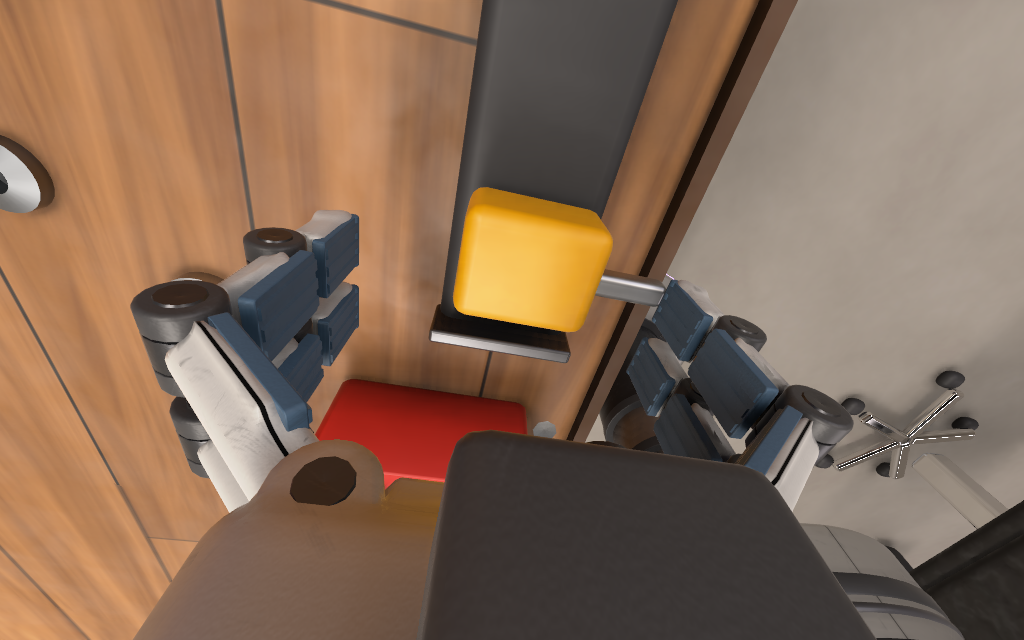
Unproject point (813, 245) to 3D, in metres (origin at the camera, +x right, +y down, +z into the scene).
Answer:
(0.899, -0.222, 1.124)

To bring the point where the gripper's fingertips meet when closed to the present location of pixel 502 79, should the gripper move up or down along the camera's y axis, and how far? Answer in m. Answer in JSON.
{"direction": "up", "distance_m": 0.086}

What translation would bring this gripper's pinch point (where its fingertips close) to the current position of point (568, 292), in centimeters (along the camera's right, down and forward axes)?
(2.2, -0.4, -0.7)

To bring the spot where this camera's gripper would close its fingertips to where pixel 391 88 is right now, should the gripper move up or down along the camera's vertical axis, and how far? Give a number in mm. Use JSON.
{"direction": "up", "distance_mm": 97}

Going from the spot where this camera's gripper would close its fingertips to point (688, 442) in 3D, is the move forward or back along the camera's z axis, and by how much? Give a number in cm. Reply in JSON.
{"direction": "back", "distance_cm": 3.0}

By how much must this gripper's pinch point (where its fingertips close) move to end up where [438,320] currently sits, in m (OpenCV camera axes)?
(-0.038, 0.006, 0.047)

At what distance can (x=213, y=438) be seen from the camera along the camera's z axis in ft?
0.201

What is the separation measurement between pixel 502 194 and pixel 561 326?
0.057 m

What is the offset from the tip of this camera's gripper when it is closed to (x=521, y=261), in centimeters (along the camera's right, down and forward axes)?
(0.4, -1.5, -1.4)

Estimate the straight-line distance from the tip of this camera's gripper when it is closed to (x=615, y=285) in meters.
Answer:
0.042

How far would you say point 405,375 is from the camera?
25.8 cm

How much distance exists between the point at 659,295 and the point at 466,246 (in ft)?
0.258

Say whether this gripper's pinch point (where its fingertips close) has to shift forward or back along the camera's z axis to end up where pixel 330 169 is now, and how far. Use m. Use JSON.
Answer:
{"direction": "forward", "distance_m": 0.037}

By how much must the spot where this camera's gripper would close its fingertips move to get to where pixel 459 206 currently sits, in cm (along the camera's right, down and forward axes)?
(-2.3, -4.6, 2.3)

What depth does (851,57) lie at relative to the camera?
2.869ft

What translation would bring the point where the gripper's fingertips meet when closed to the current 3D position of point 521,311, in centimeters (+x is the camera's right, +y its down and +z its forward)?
(0.5, 0.3, -0.2)

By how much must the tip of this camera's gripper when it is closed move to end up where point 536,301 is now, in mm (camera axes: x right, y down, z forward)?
(10, -1, -5)

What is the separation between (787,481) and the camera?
0.073 meters

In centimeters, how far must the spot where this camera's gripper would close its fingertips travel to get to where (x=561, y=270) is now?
2.5

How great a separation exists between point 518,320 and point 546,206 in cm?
4.5
